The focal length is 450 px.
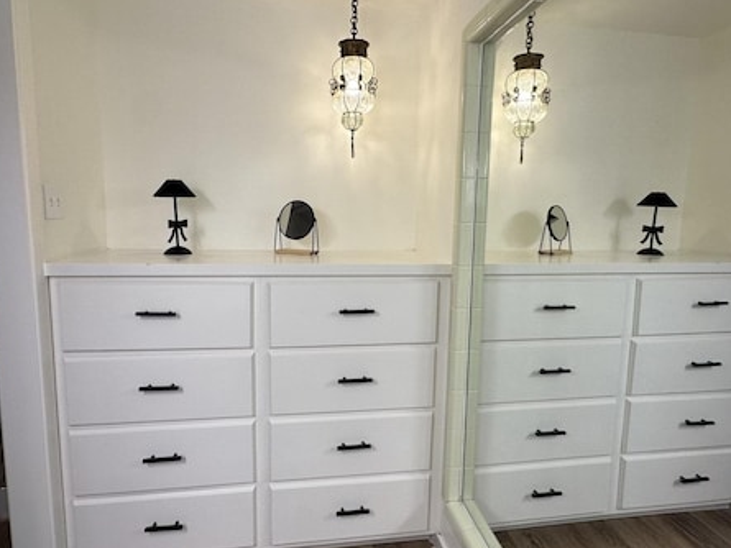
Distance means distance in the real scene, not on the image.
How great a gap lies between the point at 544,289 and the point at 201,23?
189 centimetres

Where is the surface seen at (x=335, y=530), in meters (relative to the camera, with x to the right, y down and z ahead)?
(-0.12, 1.03, 1.84)

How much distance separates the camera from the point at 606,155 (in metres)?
1.42

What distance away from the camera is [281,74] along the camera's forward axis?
2083 millimetres

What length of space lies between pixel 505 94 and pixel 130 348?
1639mm

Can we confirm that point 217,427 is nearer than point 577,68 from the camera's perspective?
No

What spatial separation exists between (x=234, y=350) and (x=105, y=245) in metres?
0.94

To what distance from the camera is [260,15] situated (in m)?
2.04

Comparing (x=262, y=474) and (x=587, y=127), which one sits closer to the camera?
(x=587, y=127)

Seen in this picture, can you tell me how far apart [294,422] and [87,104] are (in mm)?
1595

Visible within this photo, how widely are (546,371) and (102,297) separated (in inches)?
62.5

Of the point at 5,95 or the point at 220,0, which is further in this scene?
the point at 220,0

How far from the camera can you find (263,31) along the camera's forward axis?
2048mm

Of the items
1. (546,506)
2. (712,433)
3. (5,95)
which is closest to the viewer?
(712,433)

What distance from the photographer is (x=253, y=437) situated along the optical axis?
172 centimetres

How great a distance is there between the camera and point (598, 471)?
4.88 feet

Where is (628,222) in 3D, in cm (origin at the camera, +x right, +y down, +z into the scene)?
(78, -16, 135)

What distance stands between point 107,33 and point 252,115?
71 centimetres

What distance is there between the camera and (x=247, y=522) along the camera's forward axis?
1766 millimetres

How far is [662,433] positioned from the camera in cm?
125

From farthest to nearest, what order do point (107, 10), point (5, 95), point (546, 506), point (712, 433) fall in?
point (107, 10) > point (546, 506) > point (5, 95) > point (712, 433)

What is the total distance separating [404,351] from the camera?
1780mm

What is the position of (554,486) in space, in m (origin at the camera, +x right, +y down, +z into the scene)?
(0.67, 0.75, 1.62)
